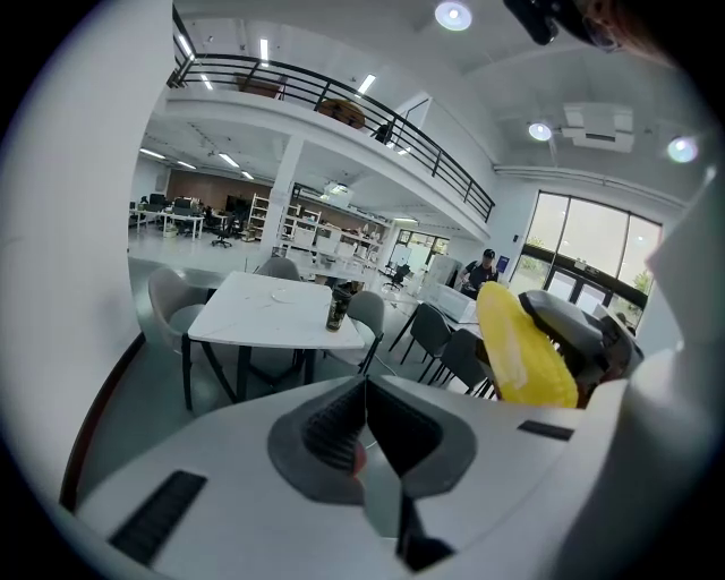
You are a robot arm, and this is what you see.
[request] How far away does the point at x=423, y=270 sit from the point where this was shot?
A) 15.95 meters
B) 26.47 meters
C) 9.61 meters
D) 5.79 meters
[reply] D) 5.79 meters
[request] what is distance of the point at x=417, y=135 to the camera
A) 2.68 meters
B) 1.64 meters
[reply] A) 2.68 meters
[request] Work out how far the point at x=224, y=291 is from the camera's viewpoint.
A) 0.73 meters
B) 0.34 meters
C) 0.16 meters
[reply] A) 0.73 meters
[request] How far off is the point at x=339, y=175 from whoever took this picture?
A) 6.86 meters
B) 3.86 meters
[reply] B) 3.86 meters
[request] Work out how far the point at x=400, y=239 is from the camera's viewpoint.
A) 1.87 meters
B) 1.03 meters
C) 3.41 meters
D) 6.23 meters
[reply] D) 6.23 meters
